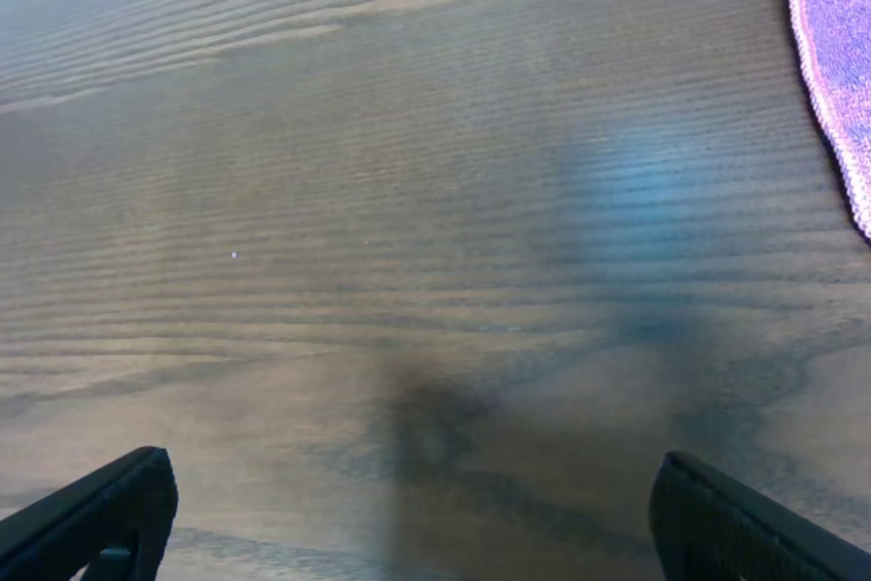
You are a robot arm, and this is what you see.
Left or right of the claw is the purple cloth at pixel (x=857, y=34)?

Right

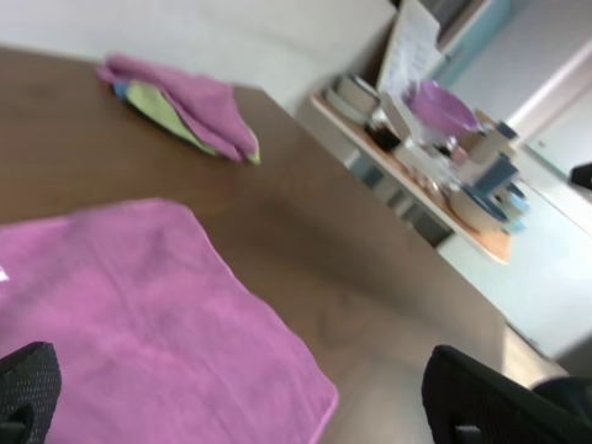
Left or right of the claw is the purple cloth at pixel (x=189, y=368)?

Left

